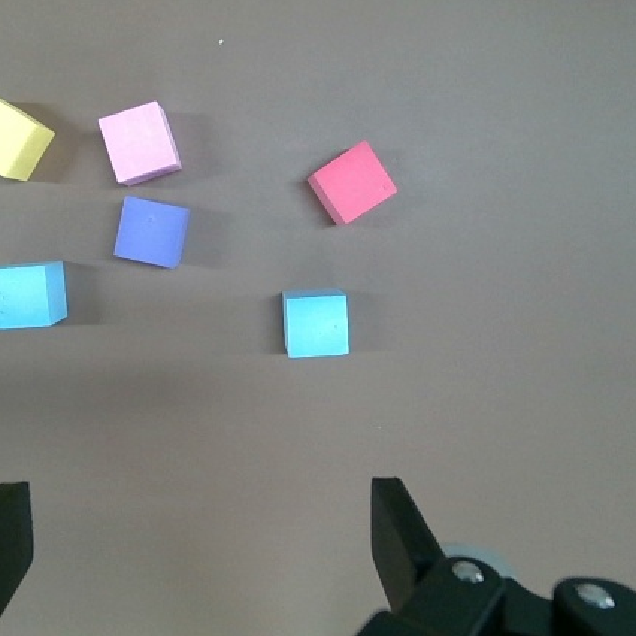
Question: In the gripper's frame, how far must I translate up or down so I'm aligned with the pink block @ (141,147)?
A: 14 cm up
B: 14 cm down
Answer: A

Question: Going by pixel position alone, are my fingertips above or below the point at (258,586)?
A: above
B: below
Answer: A

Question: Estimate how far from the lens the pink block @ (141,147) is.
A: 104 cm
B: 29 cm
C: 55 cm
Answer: C

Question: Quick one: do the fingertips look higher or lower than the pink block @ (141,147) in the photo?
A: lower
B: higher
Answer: A

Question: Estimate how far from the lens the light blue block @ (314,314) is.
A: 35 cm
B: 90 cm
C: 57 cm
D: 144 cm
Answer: C

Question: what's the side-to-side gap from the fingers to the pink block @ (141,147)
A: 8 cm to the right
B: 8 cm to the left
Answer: B

